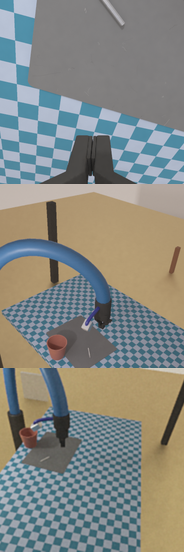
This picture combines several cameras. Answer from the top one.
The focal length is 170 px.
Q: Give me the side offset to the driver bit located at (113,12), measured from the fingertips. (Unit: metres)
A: Right 0.015 metres
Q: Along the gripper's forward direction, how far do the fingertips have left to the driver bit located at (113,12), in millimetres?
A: ~81 millimetres
